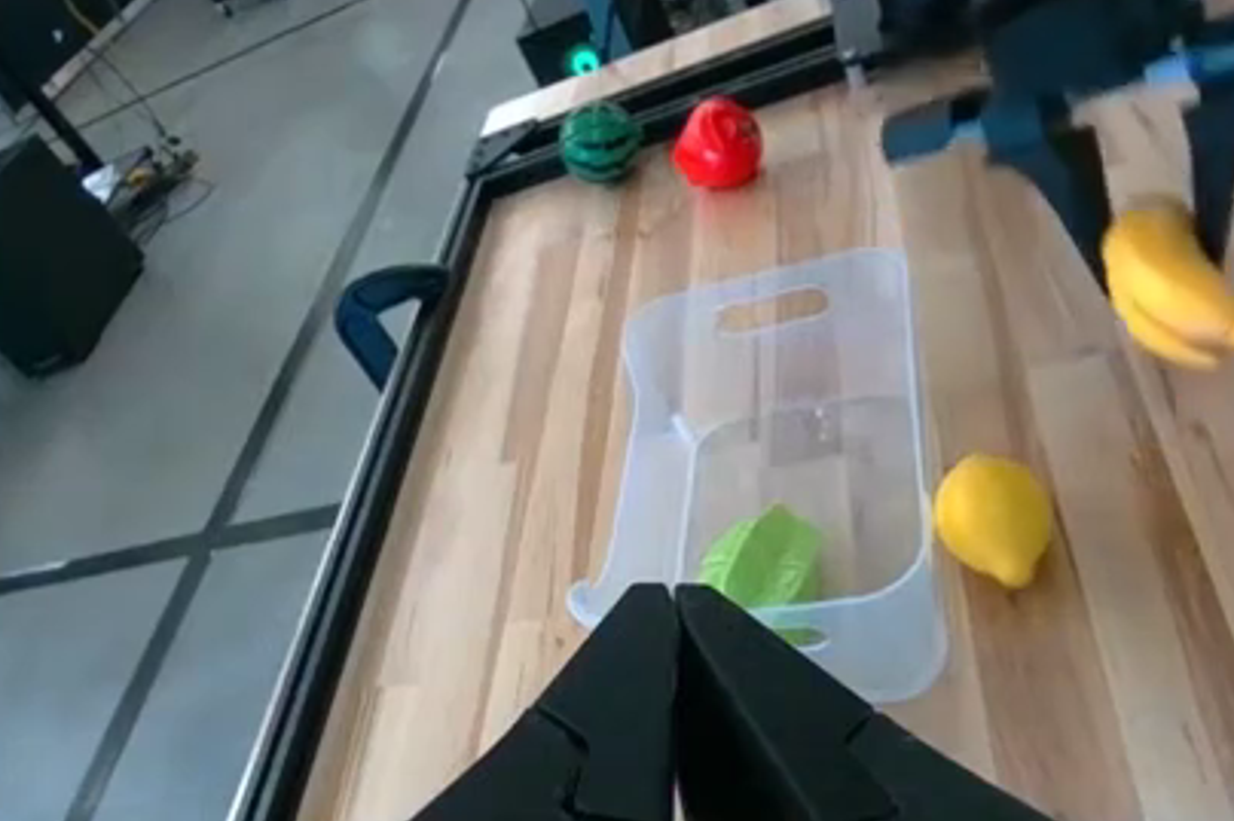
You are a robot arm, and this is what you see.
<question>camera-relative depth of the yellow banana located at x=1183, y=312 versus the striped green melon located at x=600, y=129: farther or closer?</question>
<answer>Closer.</answer>
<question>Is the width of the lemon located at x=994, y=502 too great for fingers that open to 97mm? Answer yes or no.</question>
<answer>No.</answer>
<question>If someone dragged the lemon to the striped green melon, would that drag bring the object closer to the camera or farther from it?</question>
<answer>Farther.</answer>
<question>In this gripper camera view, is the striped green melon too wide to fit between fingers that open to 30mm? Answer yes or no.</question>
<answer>Yes.</answer>
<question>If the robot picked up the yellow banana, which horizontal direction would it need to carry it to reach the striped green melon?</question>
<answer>Left.</answer>
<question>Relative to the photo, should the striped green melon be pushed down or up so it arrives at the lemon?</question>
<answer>Down.</answer>
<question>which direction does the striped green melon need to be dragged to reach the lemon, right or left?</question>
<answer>Right.</answer>
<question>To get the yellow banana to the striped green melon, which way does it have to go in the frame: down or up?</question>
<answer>Up.</answer>
